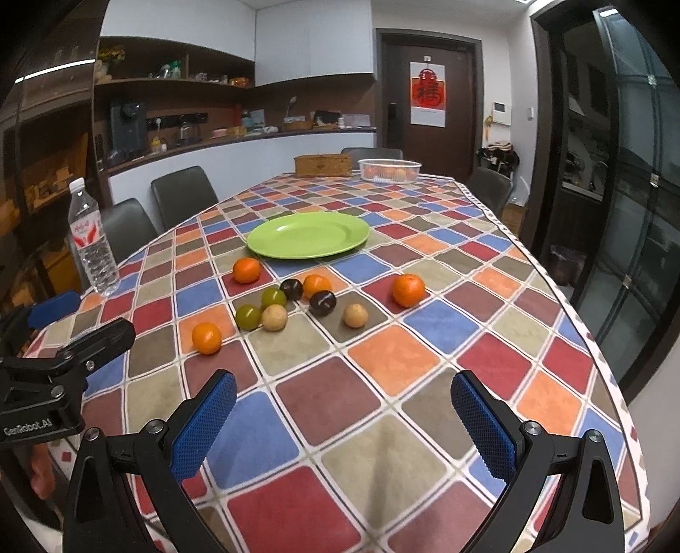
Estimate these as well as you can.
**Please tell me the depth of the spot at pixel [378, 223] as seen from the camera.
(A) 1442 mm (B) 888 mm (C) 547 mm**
C

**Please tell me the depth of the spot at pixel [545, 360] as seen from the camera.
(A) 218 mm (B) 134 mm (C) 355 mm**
A

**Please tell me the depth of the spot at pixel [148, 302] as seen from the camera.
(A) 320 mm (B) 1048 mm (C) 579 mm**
A

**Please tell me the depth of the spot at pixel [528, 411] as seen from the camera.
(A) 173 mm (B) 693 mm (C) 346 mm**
A

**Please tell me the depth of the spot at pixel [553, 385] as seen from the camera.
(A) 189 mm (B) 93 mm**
A

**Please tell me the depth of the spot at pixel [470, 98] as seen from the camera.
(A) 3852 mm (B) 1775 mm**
B

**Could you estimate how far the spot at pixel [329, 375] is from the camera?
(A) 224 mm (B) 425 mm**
A

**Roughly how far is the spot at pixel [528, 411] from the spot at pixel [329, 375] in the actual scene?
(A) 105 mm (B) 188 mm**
B

